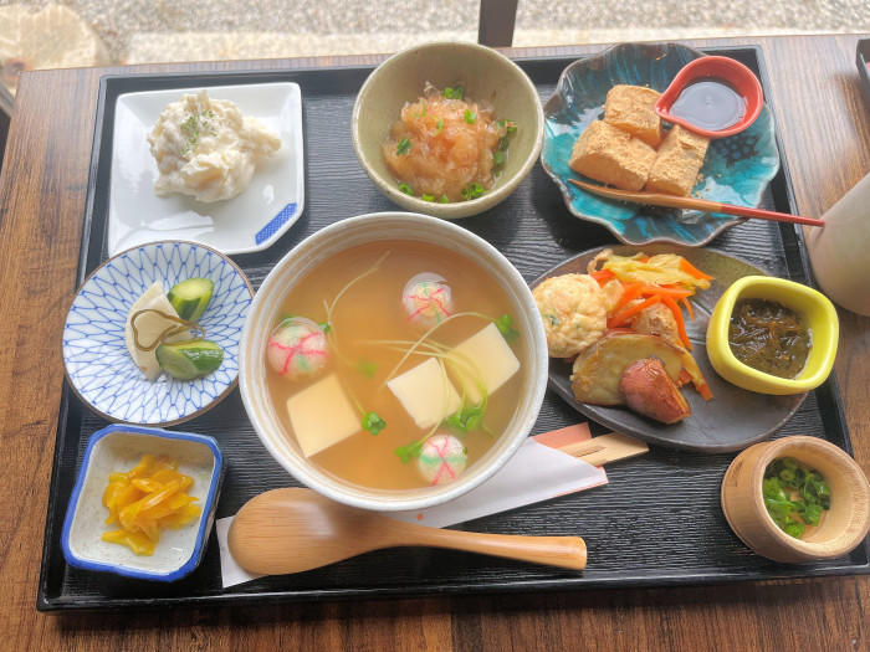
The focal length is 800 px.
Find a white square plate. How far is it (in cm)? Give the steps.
Location: (193, 214)
Endpoints: (111, 196), (302, 157)
Size in pixels = √((302 − 111)² + (196 − 157)²) = 195 px
True size ≈ 12.6 cm
Depth = focal length × true size / size in pixels = 800 × 12.6 / 195 = 51.7 cm
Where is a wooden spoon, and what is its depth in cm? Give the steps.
Location: (359, 532)
Endpoints: (230, 527), (586, 549)
Size in pixels = √((586 − 230)² + (549 − 527)²) = 357 px
True size ≈ 19.7 cm
Depth = focal length × true size / size in pixels = 800 × 19.7 / 357 = 44.1 cm
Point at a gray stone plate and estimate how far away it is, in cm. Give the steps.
Location: (707, 416)
Endpoints: (595, 250), (745, 446)
Size in pixels = √((745 − 595)² + (446 − 250)²) = 247 px
True size ≈ 14.5 cm
Depth = focal length × true size / size in pixels = 800 × 14.5 / 247 = 47.0 cm
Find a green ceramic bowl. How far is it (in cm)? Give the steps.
Location: (477, 87)
Endpoints: (353, 114), (542, 117)
Size in pixels = √((542 − 353)² + (117 − 114)²) = 189 px
True size ≈ 11.8 cm
Depth = focal length × true size / size in pixels = 800 × 11.8 / 189 = 49.9 cm
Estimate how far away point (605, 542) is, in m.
0.460
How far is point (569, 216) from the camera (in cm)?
51.7
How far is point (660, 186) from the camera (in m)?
0.504
